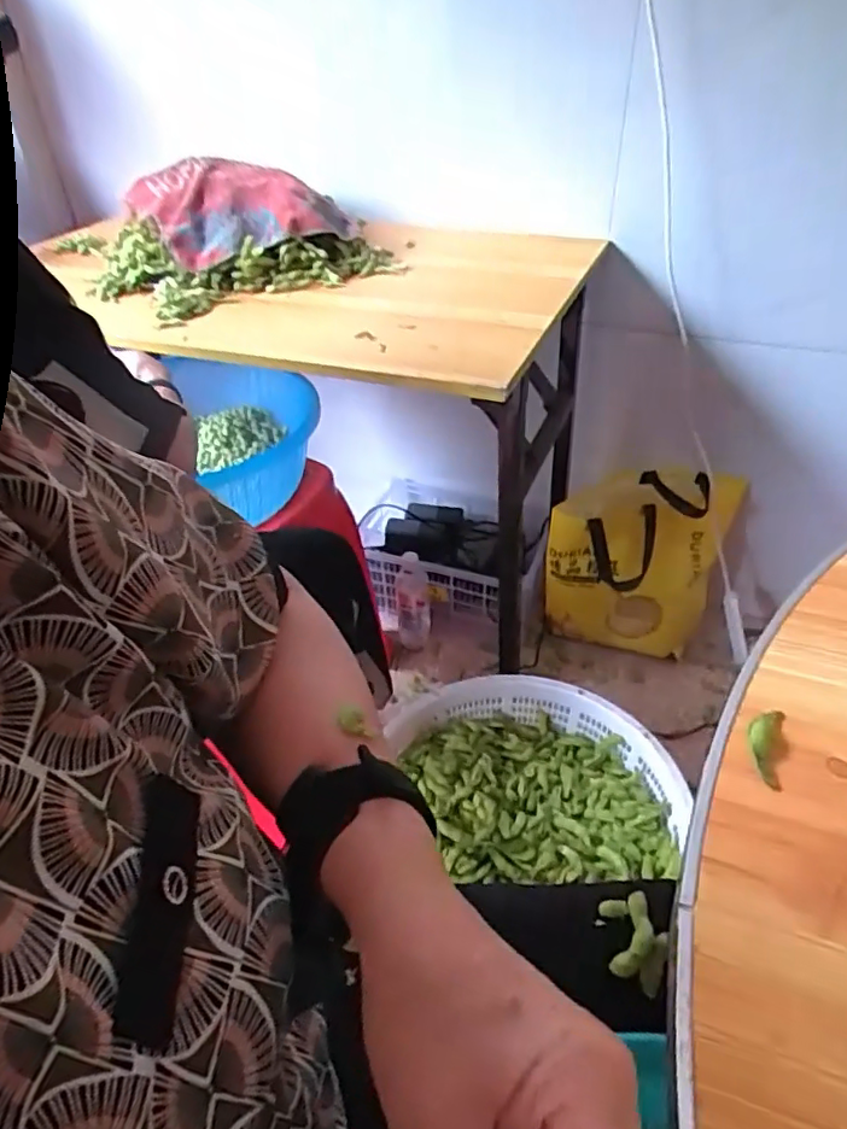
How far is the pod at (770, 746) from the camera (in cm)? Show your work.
Edge pixels: (767, 711), (775, 791)
Physical size ~ 4.4 cm
Size in pixels = sqrt((775 - 767)**2 + (791 - 711)**2) = 80 px
Focal length ~ 680 px
Distance from the camera = focal length * physical size / size in pixels = 680 * 4.4 / 80 = 37.4 cm
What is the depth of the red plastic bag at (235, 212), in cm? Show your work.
Edge pixels: (125, 196), (355, 235)
Physical size ~ 34.0 cm
Size in pixels = sqrt((355 - 125)**2 + (235 - 196)**2) = 233 px
Distance from the camera = focal length * physical size / size in pixels = 680 * 34.0 / 233 = 99.2 cm
